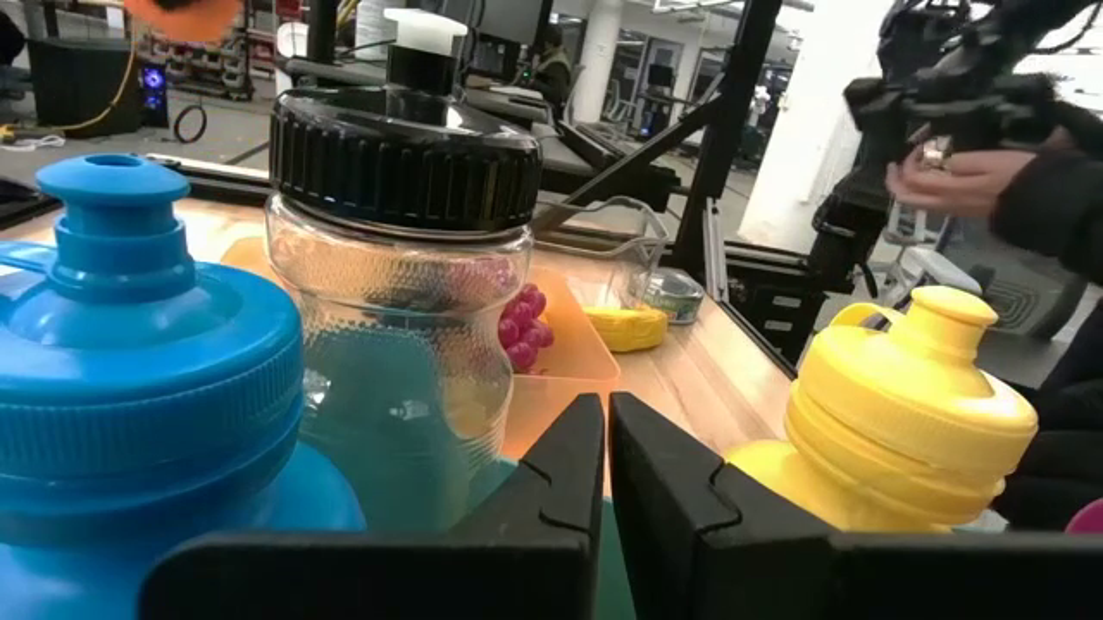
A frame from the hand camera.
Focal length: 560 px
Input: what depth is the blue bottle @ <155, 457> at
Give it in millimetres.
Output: approximately 77 mm
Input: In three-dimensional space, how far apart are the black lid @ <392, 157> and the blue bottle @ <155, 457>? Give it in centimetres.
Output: approximately 7 cm
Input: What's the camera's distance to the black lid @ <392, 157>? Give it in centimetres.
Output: approximately 12 cm
